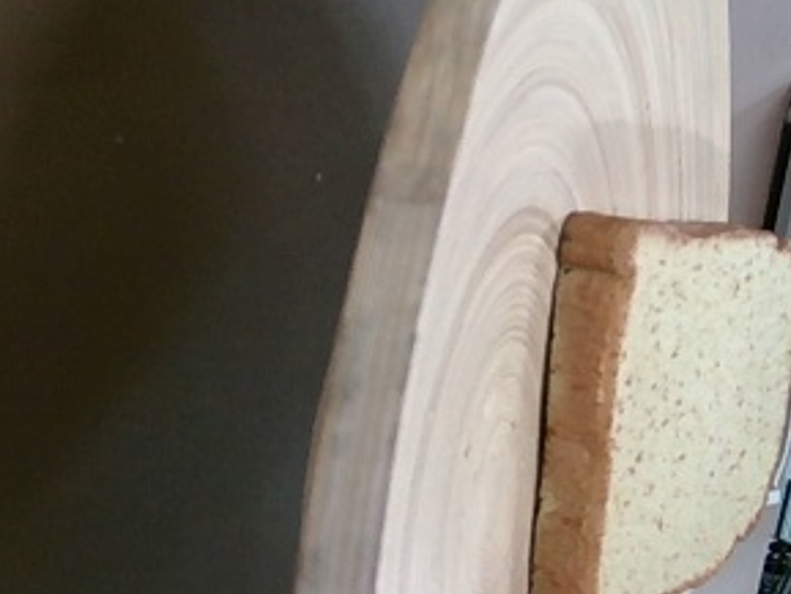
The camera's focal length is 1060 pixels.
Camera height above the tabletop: 14.4 cm
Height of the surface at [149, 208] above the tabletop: 0.0 cm
